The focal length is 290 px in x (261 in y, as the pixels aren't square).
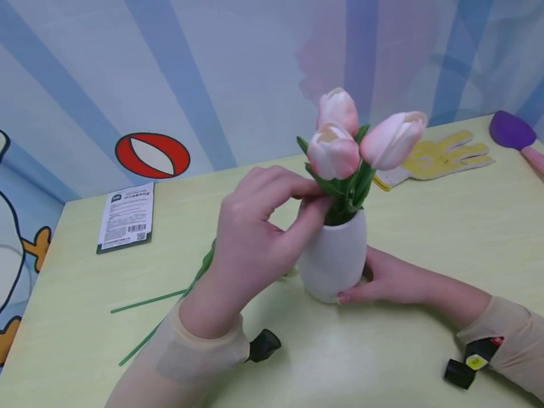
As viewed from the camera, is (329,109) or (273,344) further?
(273,344)

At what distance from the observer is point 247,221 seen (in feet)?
0.746

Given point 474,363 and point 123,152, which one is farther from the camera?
point 123,152

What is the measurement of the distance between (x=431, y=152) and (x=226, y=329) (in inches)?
20.97

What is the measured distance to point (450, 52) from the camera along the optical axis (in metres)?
0.517

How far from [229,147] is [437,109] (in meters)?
0.438

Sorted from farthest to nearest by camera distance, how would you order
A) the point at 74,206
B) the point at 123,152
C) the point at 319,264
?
the point at 74,206 → the point at 123,152 → the point at 319,264

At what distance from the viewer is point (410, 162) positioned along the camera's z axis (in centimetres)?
57.5

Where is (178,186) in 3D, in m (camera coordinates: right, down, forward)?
(-0.206, -0.043, 0.642)

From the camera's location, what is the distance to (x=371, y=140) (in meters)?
0.204

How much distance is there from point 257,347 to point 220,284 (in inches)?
4.56

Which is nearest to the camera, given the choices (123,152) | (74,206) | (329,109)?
(329,109)

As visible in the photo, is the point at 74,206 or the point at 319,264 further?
the point at 74,206

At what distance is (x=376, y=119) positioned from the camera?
0.585 meters

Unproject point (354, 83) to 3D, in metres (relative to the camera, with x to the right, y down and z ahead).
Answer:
(0.142, -0.230, 0.509)

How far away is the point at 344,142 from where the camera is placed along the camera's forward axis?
18.8 centimetres

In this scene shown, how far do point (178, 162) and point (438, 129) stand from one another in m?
0.558

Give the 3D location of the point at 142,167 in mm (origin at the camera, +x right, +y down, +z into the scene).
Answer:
(-275, -85, 620)

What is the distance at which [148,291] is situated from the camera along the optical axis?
1.637 ft

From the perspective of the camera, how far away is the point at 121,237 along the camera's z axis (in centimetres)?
57.1

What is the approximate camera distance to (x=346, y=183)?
0.255 m

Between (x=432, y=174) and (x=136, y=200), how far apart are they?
60.0cm

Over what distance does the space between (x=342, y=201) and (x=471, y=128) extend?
1.721 ft
